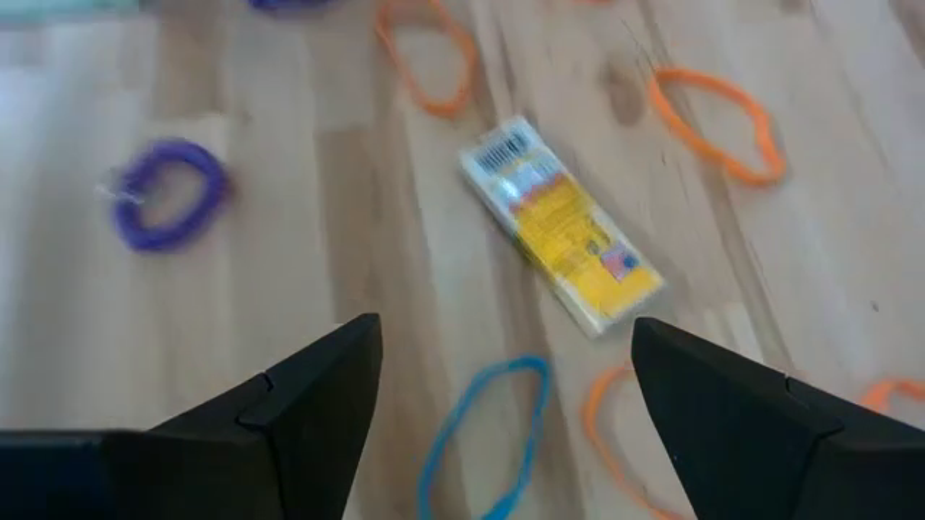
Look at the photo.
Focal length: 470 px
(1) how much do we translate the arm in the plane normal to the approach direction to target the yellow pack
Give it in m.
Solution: right: 0.026 m, up: 0.007 m
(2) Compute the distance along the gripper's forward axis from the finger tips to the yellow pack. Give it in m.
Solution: 0.098 m
